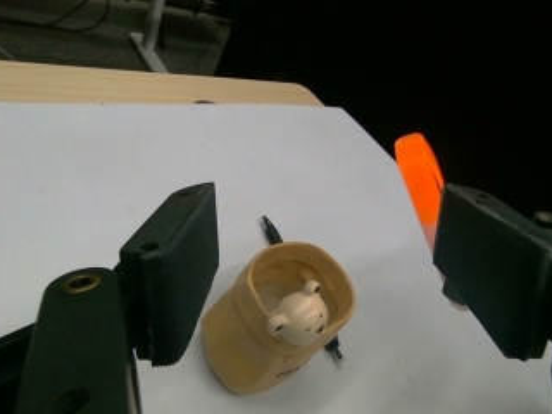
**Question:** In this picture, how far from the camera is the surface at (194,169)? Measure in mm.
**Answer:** Around 383 mm

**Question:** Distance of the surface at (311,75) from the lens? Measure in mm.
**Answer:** Around 1314 mm

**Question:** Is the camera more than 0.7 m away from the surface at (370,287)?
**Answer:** No

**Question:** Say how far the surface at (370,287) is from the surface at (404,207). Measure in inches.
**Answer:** Around 6.9 in

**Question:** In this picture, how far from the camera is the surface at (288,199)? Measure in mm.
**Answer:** Around 412 mm

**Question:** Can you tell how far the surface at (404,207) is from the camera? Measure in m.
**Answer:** Around 0.502 m

